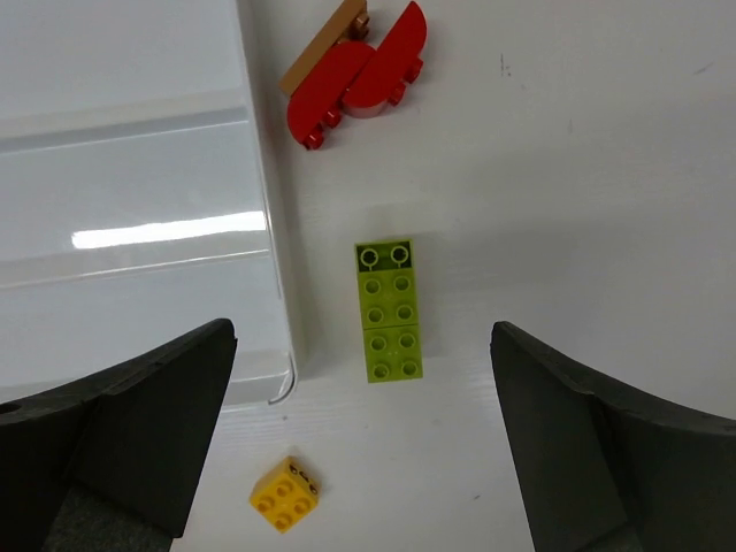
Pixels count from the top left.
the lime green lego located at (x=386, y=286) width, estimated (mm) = 30
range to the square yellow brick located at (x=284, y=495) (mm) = 280
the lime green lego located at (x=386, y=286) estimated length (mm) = 76
